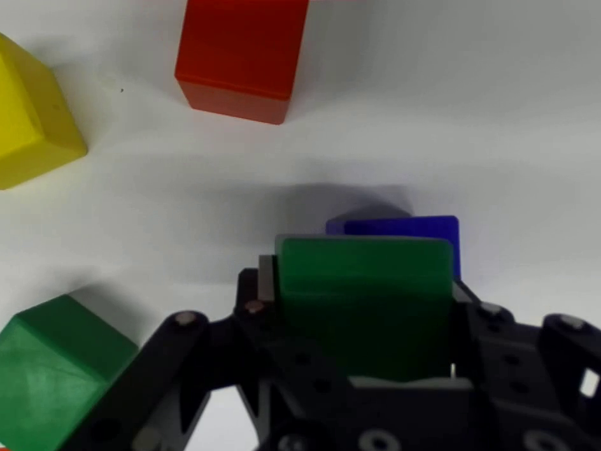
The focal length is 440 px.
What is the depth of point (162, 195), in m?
0.231
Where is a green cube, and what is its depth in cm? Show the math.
Pixel: (365, 285)
Opposite edges: (282, 307), (449, 310)
Apparent size = √((449 - 282)² + (310 - 307)²) = 167 px
Actual size ≈ 5.1 cm
Distance from the camera = focal length × actual size / apparent size = 440 × 5.1 / 167 = 13.4 cm
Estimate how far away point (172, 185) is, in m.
0.231
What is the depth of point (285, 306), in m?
0.132
